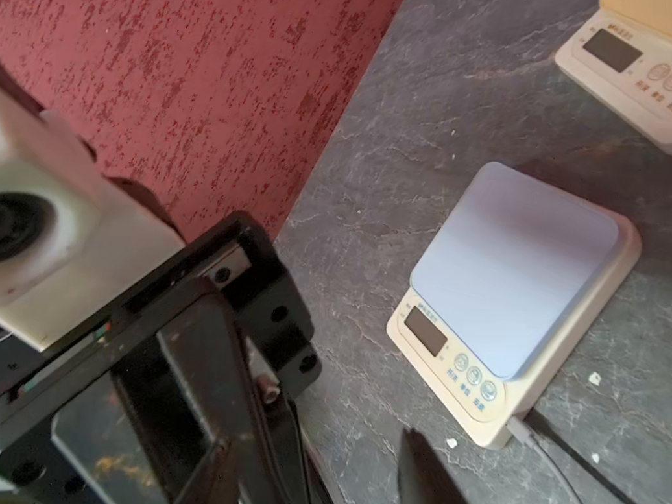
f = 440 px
How far would the fingers have to move in a straight line to touch the electronic scale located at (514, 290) (millimeters)? -> 260 mm.
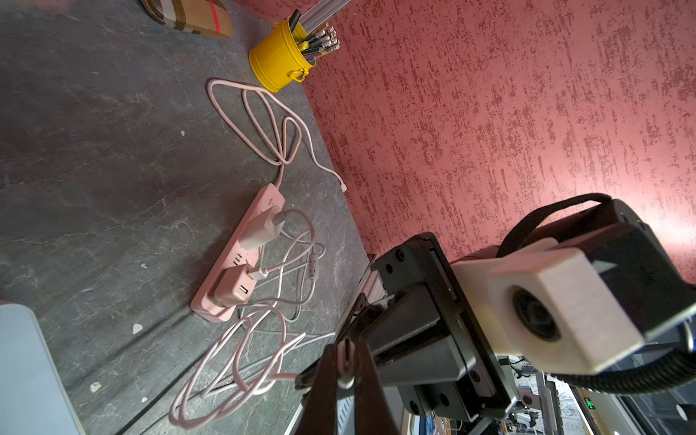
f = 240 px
How far would the fingers have to move in a straight line to touch the pink power strip located at (211, 310) (millimeters)? -> 255 mm.
